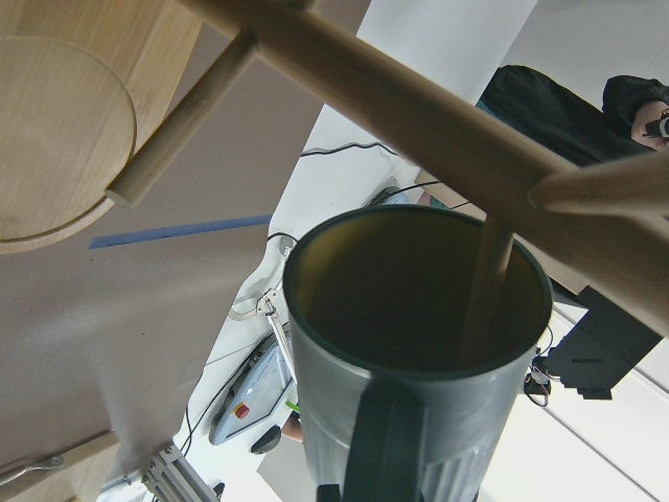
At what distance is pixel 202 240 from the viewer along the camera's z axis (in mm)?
433

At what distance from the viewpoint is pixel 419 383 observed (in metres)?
0.116

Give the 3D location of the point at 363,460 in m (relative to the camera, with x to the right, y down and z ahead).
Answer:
(0.006, 0.044, 0.104)

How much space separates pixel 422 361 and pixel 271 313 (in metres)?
0.684

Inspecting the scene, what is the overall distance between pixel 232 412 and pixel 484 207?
95.8 cm

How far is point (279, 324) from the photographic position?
0.885 meters

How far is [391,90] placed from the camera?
15.7 cm

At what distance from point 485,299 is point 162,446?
620 millimetres

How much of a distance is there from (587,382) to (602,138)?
65.3cm

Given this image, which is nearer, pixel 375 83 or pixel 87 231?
pixel 375 83

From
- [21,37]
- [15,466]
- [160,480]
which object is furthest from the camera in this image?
[160,480]

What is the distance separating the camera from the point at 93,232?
0.336 meters

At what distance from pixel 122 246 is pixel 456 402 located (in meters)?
0.313

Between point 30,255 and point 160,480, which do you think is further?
point 160,480

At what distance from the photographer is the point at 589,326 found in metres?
0.896

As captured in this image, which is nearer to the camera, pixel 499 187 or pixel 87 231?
pixel 499 187

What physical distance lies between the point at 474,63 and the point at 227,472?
1.240 meters

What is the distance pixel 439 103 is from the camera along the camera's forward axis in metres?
0.151

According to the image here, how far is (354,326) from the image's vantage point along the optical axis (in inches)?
7.33

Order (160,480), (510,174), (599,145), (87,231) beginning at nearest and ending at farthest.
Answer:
1. (510,174)
2. (87,231)
3. (160,480)
4. (599,145)

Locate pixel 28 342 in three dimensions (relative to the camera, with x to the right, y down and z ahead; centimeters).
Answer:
(-22.3, 6.5, 35.3)

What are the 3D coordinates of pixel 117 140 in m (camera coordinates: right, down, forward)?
(-0.133, -0.069, 0.296)

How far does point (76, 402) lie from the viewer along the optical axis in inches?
17.45
